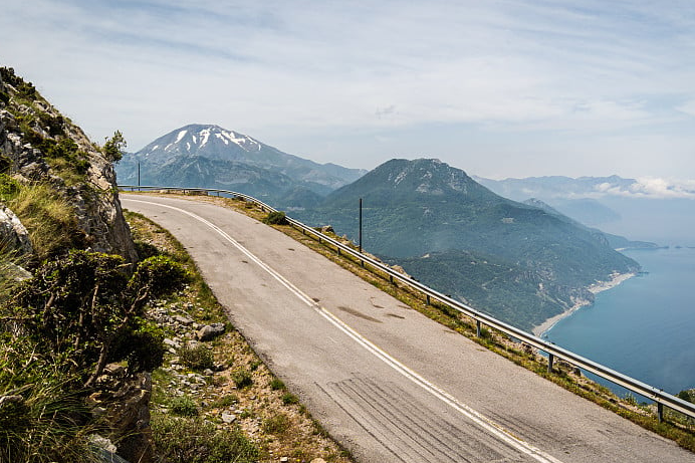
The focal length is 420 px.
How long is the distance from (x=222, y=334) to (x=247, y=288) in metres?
4.49

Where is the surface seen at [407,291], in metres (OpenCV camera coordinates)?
(3.09, 3.11, 21.51)

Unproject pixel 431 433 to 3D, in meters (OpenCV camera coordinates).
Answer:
(1.87, 4.48, 9.29)

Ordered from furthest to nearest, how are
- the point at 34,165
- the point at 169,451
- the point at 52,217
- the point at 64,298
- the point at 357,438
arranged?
the point at 34,165
the point at 52,217
the point at 357,438
the point at 169,451
the point at 64,298

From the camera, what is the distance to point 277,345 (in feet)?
45.9

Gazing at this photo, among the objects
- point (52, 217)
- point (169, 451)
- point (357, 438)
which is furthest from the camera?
point (52, 217)

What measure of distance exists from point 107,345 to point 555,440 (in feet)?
29.7

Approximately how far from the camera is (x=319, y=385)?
11.5 metres

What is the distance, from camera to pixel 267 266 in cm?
2318

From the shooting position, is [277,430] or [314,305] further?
[314,305]

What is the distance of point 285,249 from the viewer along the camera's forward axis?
89.0ft

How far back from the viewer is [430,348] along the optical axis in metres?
14.2

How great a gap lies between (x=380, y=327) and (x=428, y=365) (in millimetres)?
3285

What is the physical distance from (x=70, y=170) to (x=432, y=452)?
16.6m

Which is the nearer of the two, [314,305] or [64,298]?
[64,298]

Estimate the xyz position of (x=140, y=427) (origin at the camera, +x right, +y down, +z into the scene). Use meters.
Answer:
(-3.00, 2.84, 6.18)

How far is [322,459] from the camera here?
28.3 feet

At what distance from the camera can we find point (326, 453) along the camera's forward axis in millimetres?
8818

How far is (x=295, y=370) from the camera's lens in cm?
1237

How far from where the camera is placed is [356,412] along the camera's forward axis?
1017cm

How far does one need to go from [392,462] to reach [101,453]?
559 cm

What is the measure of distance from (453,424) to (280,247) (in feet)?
63.6
